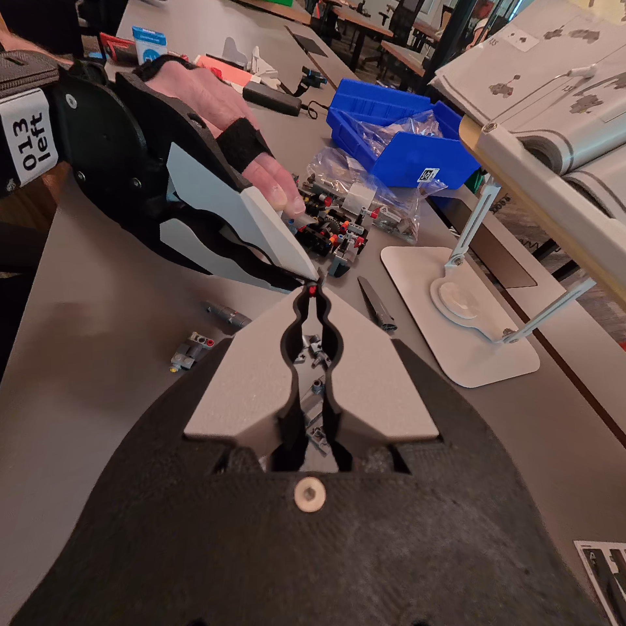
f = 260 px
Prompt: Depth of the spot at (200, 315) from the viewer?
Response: about 10.3 inches

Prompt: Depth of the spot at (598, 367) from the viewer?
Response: about 15.0 inches

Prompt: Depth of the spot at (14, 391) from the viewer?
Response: about 7.4 inches

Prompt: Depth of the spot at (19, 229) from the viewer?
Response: about 16.2 inches

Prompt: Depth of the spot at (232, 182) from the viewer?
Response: about 5.2 inches

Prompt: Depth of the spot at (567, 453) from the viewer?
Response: about 11.1 inches

